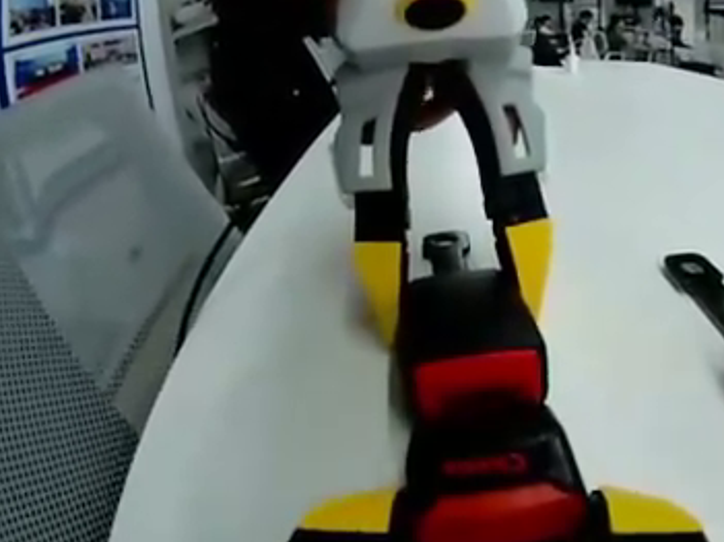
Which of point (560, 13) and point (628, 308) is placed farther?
point (560, 13)

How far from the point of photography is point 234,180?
168.5 cm

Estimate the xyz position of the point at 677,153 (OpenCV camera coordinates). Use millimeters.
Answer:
(312, -130, 349)

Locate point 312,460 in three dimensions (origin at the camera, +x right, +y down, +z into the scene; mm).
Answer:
(-21, 68, 150)

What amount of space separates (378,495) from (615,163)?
365 mm

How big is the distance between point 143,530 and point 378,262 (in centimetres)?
15.1

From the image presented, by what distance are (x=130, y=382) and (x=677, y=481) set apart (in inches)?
10.36

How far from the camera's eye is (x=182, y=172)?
1.089 feet

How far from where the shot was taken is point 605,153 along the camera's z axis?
36.9 centimetres

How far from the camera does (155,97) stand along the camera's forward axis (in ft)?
6.391

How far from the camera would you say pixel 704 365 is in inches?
5.21

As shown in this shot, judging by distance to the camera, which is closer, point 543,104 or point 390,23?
point 390,23

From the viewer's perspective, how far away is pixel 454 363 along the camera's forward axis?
13.3 cm

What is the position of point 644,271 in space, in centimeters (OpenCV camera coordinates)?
(14.9, -0.2, 19.7)

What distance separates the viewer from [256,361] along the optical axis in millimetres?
208

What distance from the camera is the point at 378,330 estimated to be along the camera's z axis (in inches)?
8.11

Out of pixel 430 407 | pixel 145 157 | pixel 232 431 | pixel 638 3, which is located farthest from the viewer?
pixel 638 3

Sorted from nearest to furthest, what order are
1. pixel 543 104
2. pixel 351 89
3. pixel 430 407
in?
pixel 430 407 → pixel 351 89 → pixel 543 104

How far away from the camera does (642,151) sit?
1.191 ft

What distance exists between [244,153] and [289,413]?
1123 mm

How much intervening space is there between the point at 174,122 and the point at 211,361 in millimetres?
2282

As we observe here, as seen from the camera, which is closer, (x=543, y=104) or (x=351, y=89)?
(x=351, y=89)

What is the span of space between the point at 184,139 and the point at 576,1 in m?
5.206
